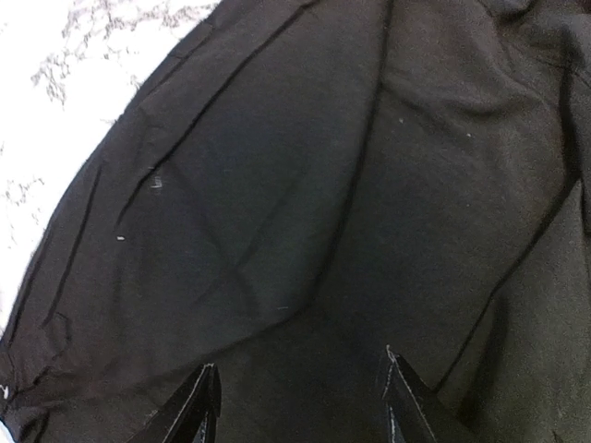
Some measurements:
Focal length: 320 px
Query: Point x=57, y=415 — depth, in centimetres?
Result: 16.9 cm
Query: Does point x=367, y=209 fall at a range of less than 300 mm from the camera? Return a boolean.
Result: true
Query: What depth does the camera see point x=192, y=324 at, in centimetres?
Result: 15.5 cm
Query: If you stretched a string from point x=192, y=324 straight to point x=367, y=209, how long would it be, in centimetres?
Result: 10.5 cm
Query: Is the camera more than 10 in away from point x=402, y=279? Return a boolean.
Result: false
